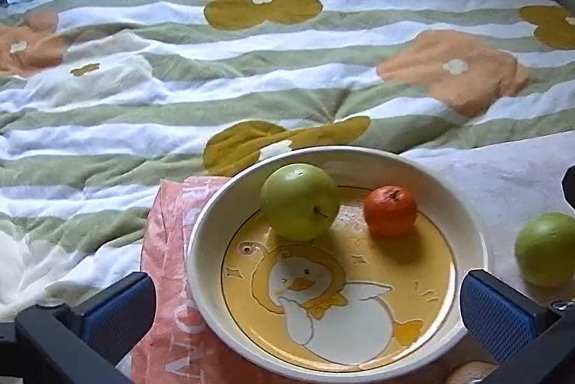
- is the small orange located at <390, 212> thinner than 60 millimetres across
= Yes
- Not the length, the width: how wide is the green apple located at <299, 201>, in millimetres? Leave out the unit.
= 55
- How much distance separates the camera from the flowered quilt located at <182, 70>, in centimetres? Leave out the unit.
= 92.8
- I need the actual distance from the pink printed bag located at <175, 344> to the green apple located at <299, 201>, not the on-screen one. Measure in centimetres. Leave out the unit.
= 12.5
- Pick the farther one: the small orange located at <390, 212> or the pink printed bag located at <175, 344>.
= small orange
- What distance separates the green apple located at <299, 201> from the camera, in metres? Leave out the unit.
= 0.342
